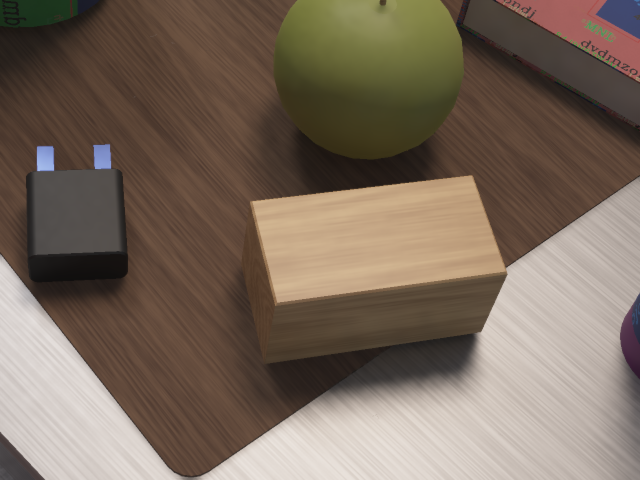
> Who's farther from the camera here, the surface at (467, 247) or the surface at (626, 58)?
the surface at (626, 58)
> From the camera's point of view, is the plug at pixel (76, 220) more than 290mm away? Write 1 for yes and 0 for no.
1
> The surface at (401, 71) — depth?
497mm
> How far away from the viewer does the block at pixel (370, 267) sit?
467mm
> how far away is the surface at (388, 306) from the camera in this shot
474mm
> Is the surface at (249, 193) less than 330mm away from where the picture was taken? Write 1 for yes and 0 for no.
0
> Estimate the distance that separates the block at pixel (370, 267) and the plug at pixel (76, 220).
113mm
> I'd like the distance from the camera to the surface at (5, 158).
527mm
